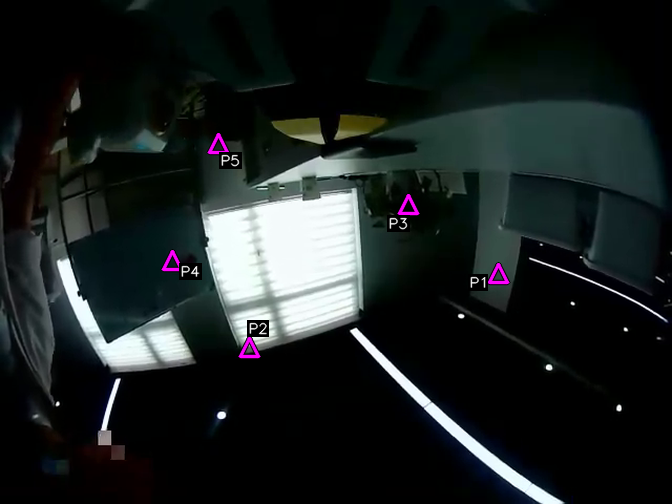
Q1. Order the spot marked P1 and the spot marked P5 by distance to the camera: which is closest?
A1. spot marked P5

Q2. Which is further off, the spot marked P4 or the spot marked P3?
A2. spot marked P4

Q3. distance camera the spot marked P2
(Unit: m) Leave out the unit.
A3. 2.51

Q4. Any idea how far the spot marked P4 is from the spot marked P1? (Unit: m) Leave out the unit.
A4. 3.60

